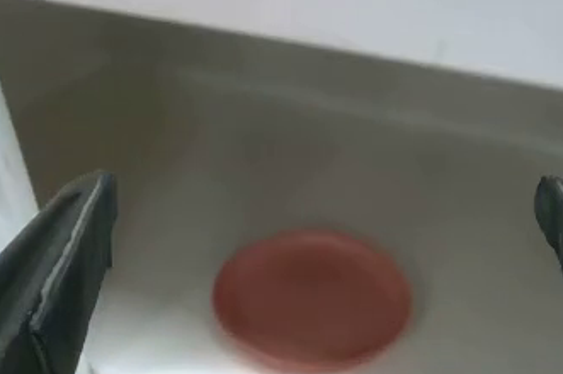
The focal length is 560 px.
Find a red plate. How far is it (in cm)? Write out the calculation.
Location: (312, 300)
Edges: (211, 303), (412, 303)
Span in the image = 412 − 211 = 201 px
Physical span ≈ 16.9 cm
Distance = focal length × physical span / span in the image = 560 × 16.9 / 201 = 47.1 cm
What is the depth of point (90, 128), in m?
0.69
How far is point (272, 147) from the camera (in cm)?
68.5
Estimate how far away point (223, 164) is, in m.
0.65
